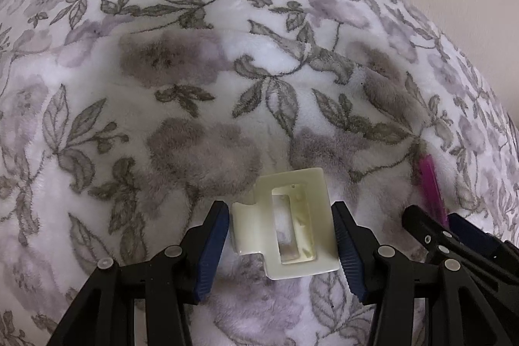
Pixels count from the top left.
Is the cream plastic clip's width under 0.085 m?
yep
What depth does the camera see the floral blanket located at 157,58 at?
approx. 0.134 m
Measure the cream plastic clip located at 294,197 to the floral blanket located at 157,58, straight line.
approx. 0.122 m
